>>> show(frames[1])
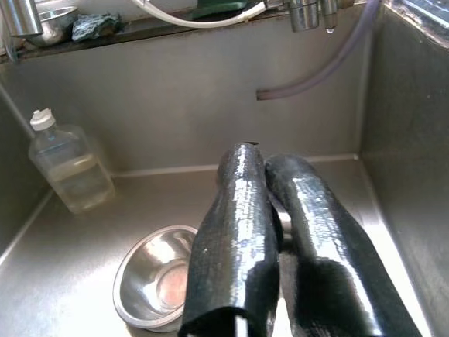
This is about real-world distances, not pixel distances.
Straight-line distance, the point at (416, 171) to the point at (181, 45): 11.8 in.
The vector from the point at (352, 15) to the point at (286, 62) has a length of 3.6 in.
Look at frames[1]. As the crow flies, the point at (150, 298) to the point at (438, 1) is 16.4 in.
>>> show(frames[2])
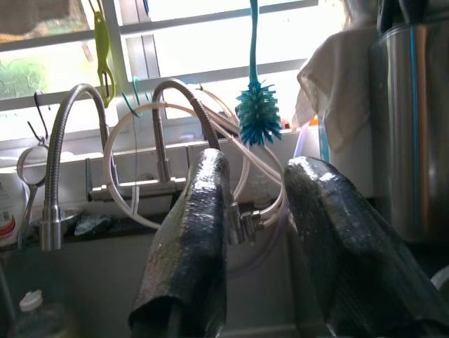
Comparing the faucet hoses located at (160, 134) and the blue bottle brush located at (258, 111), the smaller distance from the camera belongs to the blue bottle brush.
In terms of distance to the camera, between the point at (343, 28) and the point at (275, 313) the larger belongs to the point at (275, 313).
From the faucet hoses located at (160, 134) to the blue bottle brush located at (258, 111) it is 7.7 in.
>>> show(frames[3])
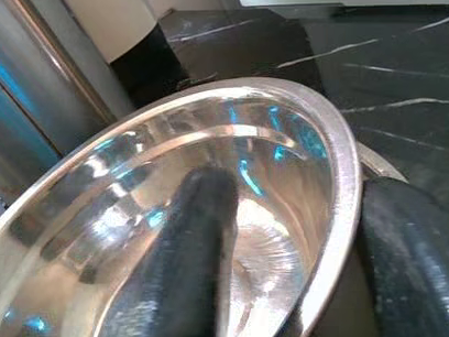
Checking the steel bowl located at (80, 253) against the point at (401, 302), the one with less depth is the point at (401, 302).
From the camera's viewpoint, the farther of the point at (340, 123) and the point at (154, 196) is the point at (154, 196).
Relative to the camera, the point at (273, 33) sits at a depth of 13.6 in.
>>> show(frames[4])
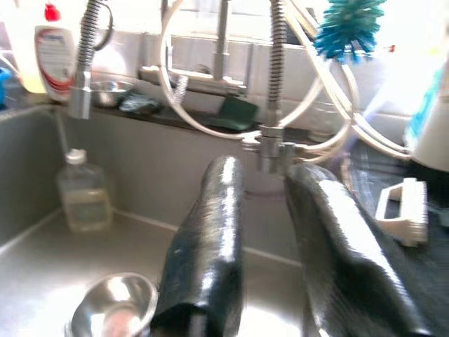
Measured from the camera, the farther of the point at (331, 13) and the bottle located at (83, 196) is the bottle located at (83, 196).
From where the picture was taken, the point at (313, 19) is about 11.9 in away.
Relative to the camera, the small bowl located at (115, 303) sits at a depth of 16.7 in.
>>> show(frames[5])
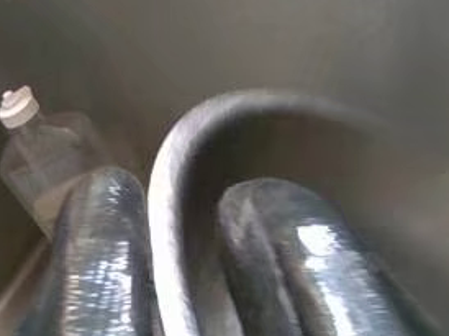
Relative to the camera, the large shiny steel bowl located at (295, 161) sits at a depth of 7.0 in.
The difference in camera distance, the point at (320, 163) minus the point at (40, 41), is -12.0 in.
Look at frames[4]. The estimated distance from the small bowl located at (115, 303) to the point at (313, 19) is 18.4 in.
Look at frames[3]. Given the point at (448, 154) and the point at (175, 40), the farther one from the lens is the point at (175, 40).
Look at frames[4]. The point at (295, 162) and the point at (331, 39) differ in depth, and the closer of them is the point at (331, 39).
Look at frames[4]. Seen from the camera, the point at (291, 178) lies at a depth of 3.5 in.
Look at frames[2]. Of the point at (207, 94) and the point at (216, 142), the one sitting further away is the point at (207, 94).
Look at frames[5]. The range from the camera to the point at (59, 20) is 18.6 in.
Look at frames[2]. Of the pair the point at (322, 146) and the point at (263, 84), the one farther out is the point at (322, 146).
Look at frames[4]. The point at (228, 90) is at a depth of 17.1 in.
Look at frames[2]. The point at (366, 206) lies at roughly 2.6 in from the camera.
